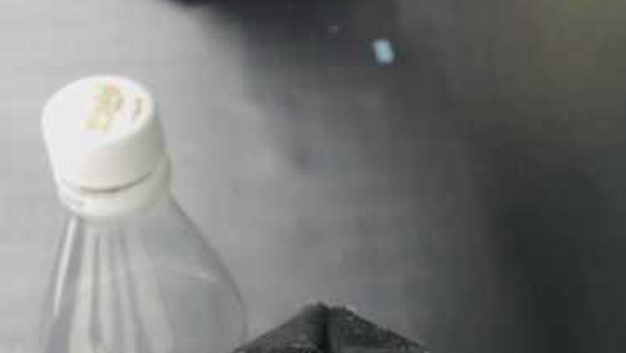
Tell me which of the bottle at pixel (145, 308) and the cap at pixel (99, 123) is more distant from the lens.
The bottle is more distant.
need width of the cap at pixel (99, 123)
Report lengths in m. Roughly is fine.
Around 0.04 meters across.
